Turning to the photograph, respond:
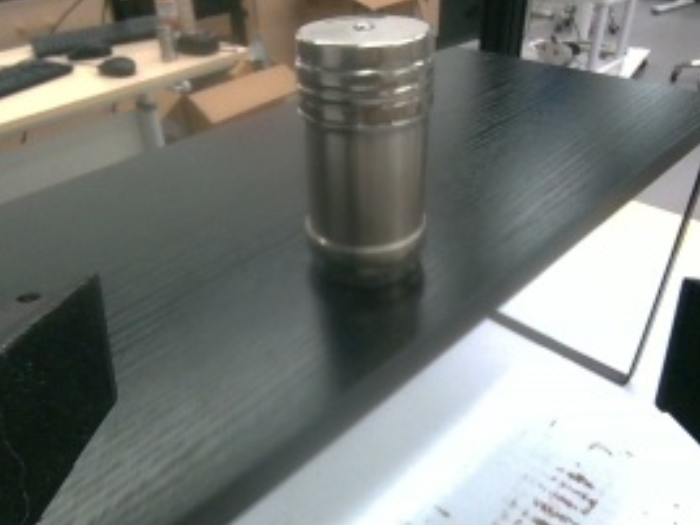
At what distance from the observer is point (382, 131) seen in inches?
6.44

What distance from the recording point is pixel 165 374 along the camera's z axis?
6.44 inches

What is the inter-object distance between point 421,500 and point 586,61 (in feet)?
8.671

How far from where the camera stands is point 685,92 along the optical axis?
1.150ft

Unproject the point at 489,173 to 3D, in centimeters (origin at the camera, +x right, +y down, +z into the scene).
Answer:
(6.4, -4.1, 26.4)

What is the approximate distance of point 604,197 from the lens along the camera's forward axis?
0.244 m

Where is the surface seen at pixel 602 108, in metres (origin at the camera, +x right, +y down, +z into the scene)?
(0.143, -0.088, 0.330)

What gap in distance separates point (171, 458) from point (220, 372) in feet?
0.101

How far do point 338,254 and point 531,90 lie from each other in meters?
0.233

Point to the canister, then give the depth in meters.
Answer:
[364,144], 0.165 meters

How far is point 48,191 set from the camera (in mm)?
265

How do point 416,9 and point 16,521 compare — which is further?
point 416,9

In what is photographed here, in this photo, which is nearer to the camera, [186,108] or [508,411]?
[508,411]

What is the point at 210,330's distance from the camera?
0.588 feet

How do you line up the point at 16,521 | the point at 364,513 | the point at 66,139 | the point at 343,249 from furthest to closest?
1. the point at 66,139
2. the point at 364,513
3. the point at 343,249
4. the point at 16,521

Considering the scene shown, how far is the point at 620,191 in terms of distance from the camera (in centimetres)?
25.4

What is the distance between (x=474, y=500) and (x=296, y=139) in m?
0.252

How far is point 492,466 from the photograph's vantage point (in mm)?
385
